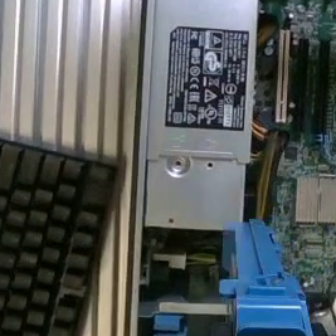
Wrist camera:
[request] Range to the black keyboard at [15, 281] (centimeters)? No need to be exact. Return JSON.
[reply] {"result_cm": 46}
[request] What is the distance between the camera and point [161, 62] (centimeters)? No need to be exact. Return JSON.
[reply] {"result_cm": 32}
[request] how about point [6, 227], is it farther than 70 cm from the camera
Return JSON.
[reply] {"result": false}
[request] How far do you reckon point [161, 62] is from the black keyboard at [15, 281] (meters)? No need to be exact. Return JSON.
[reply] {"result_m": 0.26}
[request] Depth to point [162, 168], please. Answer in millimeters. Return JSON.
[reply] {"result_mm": 319}
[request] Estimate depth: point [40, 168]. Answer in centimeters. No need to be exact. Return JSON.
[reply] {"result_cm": 46}
